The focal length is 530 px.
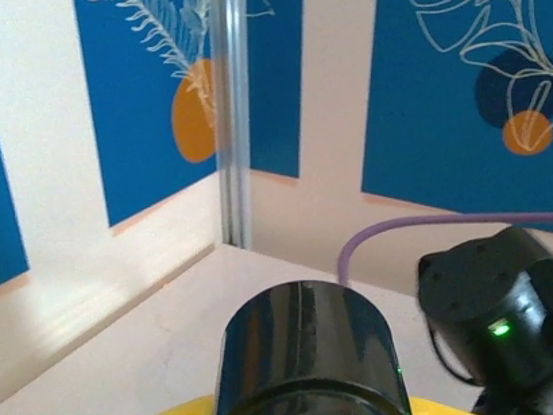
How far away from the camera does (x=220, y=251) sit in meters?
0.93

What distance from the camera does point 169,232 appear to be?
84.2 centimetres

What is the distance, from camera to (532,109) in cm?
67.7

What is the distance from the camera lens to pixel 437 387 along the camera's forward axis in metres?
0.62

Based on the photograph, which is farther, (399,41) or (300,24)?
(300,24)

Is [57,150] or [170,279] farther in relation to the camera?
[170,279]

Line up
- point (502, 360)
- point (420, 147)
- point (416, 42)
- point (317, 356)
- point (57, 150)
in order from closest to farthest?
point (317, 356), point (502, 360), point (57, 150), point (416, 42), point (420, 147)

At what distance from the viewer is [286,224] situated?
3.097ft

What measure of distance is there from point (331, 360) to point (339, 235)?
833 mm

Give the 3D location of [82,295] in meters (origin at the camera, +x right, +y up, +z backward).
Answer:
(-0.254, -0.117, -0.707)

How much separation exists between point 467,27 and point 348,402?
71.6 centimetres

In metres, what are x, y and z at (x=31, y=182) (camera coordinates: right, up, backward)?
(-0.274, 0.028, -0.610)

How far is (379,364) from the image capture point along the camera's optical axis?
70 millimetres

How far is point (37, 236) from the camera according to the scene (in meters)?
0.63

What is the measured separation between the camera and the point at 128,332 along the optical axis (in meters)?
0.72

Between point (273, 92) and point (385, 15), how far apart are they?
217 millimetres

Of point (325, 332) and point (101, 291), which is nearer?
point (325, 332)

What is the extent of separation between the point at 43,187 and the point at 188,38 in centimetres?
31.4

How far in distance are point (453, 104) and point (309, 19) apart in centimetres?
24.6

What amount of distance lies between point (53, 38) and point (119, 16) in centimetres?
10.3

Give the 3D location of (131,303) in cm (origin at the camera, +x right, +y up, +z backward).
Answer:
(-21.3, -14.2, -78.9)

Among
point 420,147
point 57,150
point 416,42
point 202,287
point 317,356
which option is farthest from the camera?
point 202,287

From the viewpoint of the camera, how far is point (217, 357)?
674 mm
